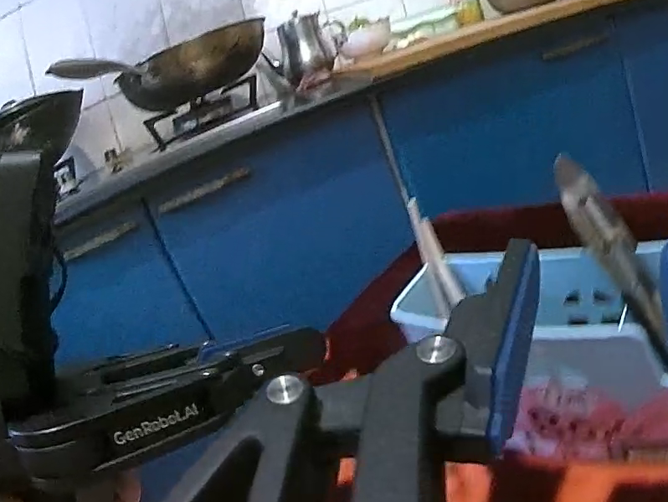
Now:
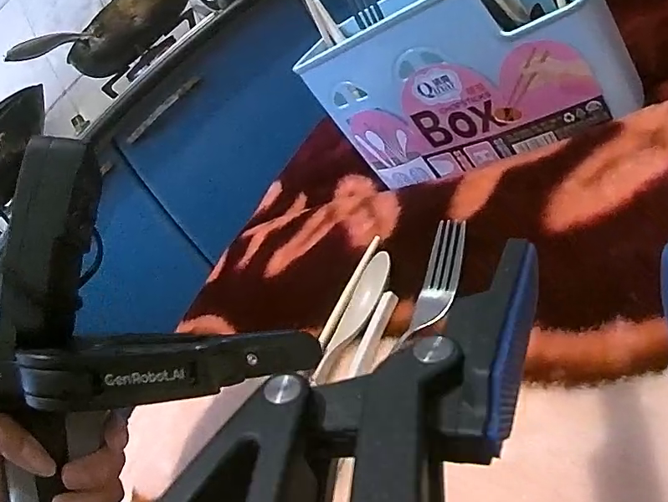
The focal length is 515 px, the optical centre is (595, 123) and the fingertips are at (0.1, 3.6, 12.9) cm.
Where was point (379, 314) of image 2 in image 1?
out of view
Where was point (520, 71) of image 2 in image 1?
[662, 407]
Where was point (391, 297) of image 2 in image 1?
out of view
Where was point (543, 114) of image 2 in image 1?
out of view
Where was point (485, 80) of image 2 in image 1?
[624, 408]
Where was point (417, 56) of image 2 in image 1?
[555, 372]
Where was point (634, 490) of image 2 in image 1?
out of view
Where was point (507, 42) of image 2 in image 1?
[661, 389]
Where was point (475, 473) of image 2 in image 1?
out of view
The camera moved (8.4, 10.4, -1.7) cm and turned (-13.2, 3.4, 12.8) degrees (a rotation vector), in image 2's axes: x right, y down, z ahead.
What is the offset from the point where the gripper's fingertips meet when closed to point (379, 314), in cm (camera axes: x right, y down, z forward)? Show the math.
Same point in image 1: out of view, so can't triangulate
Depth by eye ~ 21.6 cm
Right of the camera ~ -10.2 cm
Down from the camera ~ 9.0 cm
From the fingertips = (right, down, depth) - fingertips = (-10.2, 9.0, 21.6) - (0.1, 3.6, 12.9) = (-10.3, 5.4, 8.7) cm
Between the fingers? no
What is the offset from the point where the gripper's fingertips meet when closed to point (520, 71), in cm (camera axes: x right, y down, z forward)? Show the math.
Same point in image 1: (662, 407)
Lens distortion: too large to triangulate
Depth by eye ~ 26.9 cm
Right of the camera = (x - centre x) * depth / focal length = (520 - 595) * 26.9 / 515 = -3.9 cm
Down from the camera = (y - centre y) * depth / focal length = (71 - 123) * 26.9 / 515 = -2.7 cm
From the fingertips = (right, down, depth) - fingertips = (-3.9, -2.7, 26.9) - (0.1, 3.6, 12.9) = (-4.0, -6.3, 14.0) cm
Between the fingers? no
